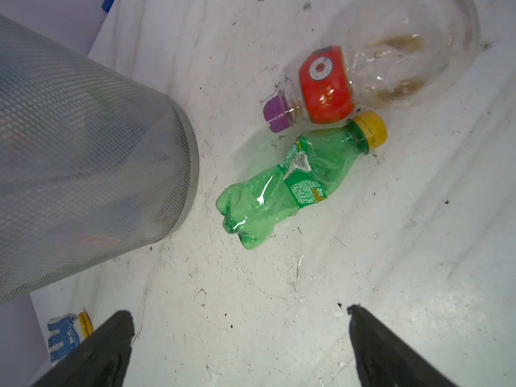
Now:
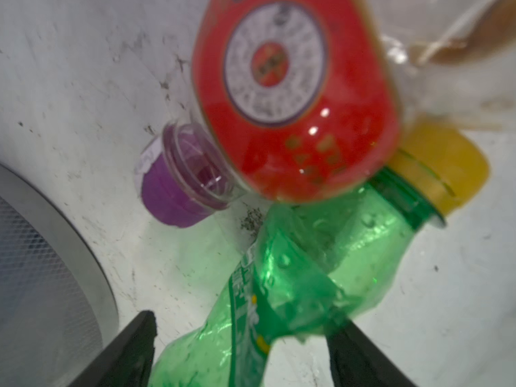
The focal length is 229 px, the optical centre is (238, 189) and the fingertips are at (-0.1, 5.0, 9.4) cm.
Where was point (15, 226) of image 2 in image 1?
[179, 128]
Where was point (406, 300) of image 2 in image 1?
[358, 212]
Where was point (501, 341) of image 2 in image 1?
[402, 244]
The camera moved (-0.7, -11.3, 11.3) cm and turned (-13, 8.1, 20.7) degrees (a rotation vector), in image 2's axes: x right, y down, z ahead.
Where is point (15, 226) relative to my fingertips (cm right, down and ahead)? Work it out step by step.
Same point in image 1: (179, 128)
Lens distortion: small, but non-square pixels can throw off triangulation
Estimated depth ≈ 13.7 cm
Right of the camera = (x − centre x) × depth / focal length = (15 − 238) × 13.7 / 229 = -13.3 cm
Down from the camera = (y − centre y) × depth / focal length = (226 − 189) × 13.7 / 229 = 2.2 cm
From the fingertips = (right, down, depth) − fingertips = (-13.3, 2.2, 13.7) − (-0.1, 5.0, 9.4) = (-13.2, -2.8, 4.3) cm
Would closing now pinch that exact spot? no
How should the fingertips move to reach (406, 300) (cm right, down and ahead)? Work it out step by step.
Same point in image 1: (358, 212)
Lens distortion: small
Corrected for the turn = (358, 212) rotated by (13, -8.1, -20.7) degrees = (313, 124)
Parallax in y = 124 − 300 = -176 px
Pixels from centre = 124 − 189 = -65 px
Depth = (focal length × move down − pixels from centre × move ahead) / parallax = (229 × (-11.3) − (-65) × 11.3) / (-176) = (-2587.7 − (-734.5)) / (-176) = -1853.2 / (-176) = 10.5 cm
Right of the camera ≈ 7.7 cm
Down from the camera ≈ 4.8 cm
From the fingertips = (right, down, depth) − fingertips = (7.7, 4.8, 10.5) − (-0.1, 5.0, 9.4) = (7.8, -0.2, 1.1) cm
Would closing now pinch that exact spot? no
